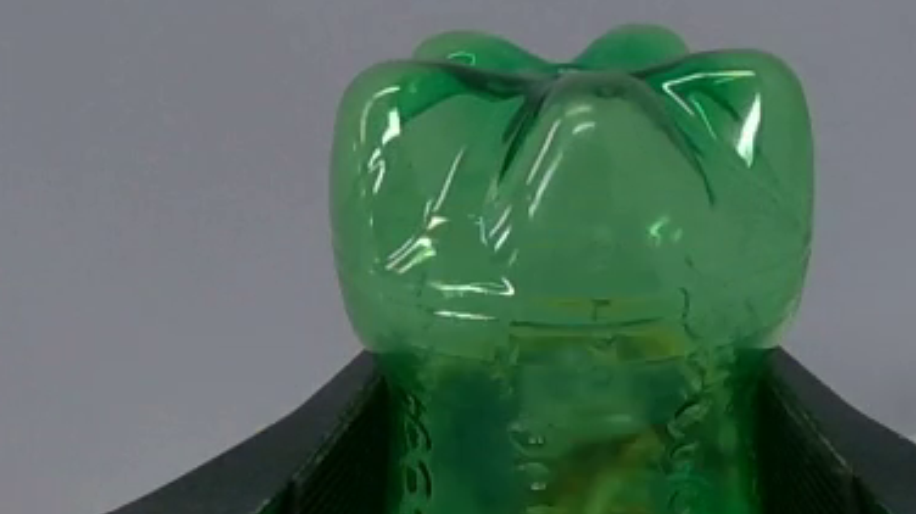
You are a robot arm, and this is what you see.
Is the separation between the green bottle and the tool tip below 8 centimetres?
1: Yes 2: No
1
